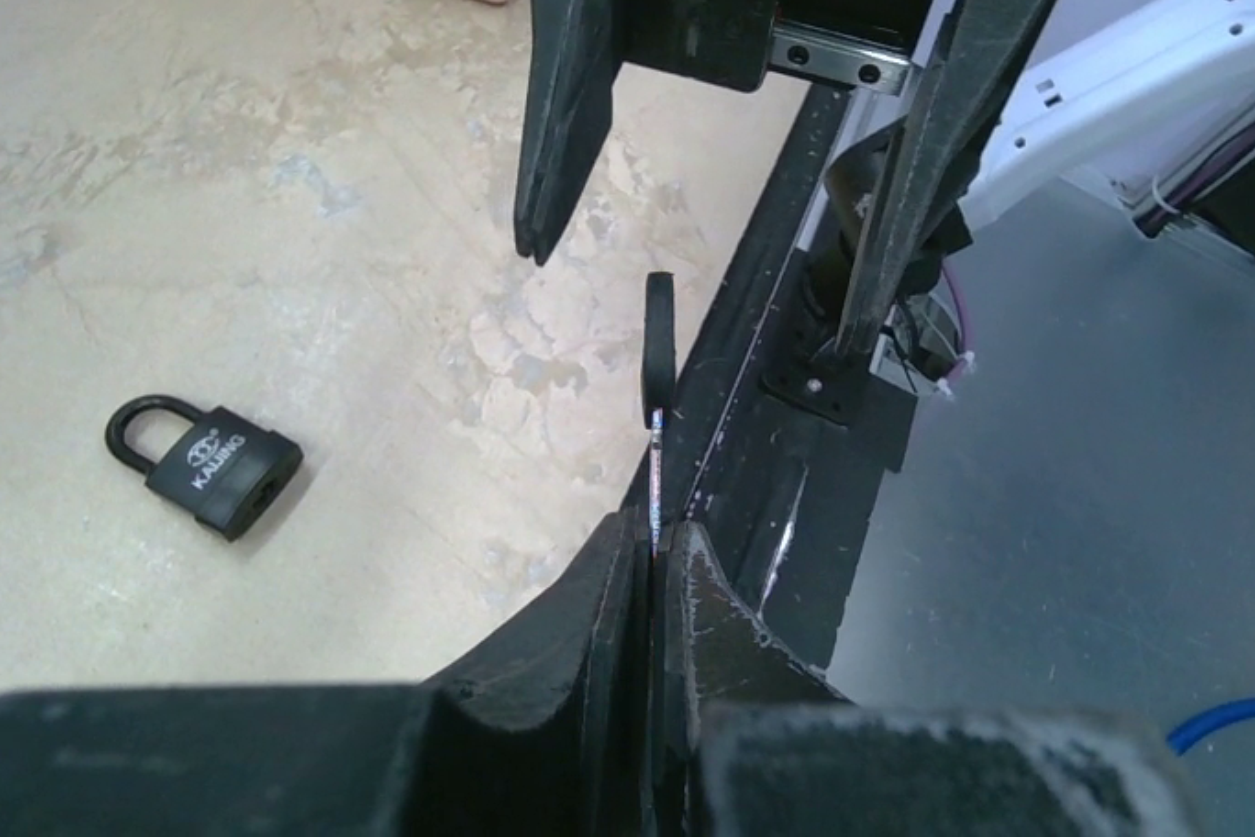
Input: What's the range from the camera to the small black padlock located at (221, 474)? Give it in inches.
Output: 15.3 inches.
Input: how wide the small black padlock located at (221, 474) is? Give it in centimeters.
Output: 5.1 centimeters.
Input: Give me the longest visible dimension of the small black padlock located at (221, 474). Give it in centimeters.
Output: 9.3 centimeters.
